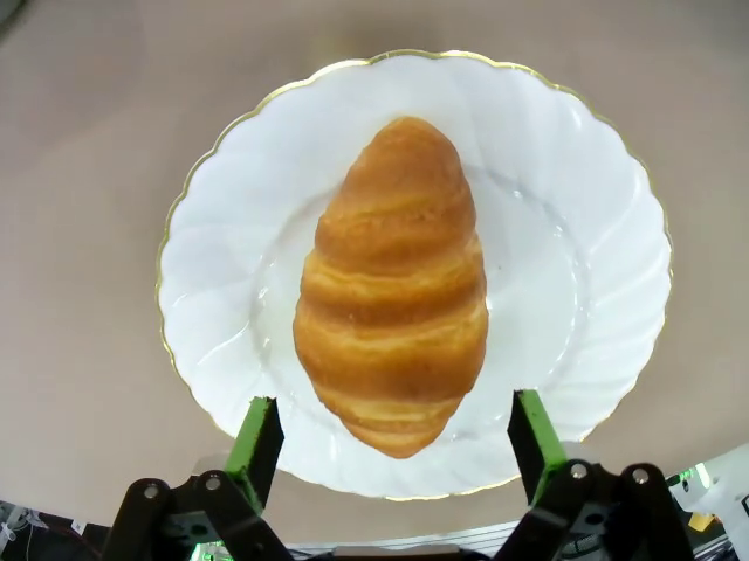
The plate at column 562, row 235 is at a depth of 14.9cm.
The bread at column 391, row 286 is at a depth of 12.4cm.
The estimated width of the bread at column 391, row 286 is 6.1cm.
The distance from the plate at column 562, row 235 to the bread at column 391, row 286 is 7.3cm.
